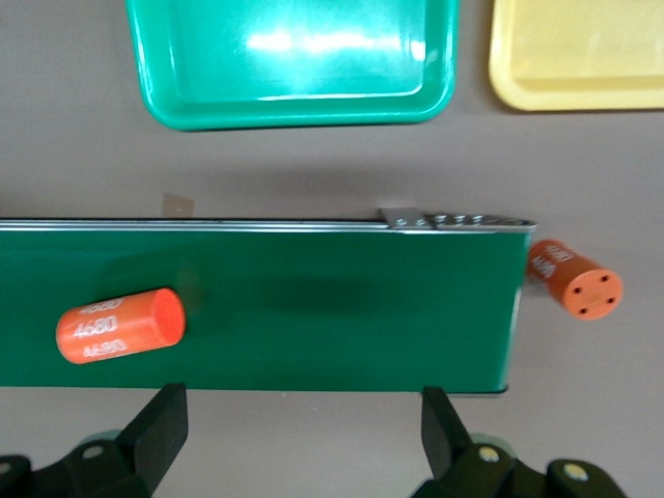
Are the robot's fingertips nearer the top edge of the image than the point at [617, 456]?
yes

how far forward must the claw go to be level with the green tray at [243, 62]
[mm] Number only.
196

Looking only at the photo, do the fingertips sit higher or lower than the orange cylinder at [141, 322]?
lower

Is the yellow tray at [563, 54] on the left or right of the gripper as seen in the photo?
right

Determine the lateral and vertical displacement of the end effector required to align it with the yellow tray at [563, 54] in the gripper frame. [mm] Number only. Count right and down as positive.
(202, -201)

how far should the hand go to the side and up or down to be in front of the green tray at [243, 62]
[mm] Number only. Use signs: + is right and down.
(-64, -196)

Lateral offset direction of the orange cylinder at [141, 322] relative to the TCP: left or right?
left

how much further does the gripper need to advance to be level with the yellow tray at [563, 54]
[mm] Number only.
187

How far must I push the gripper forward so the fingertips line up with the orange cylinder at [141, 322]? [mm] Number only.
140

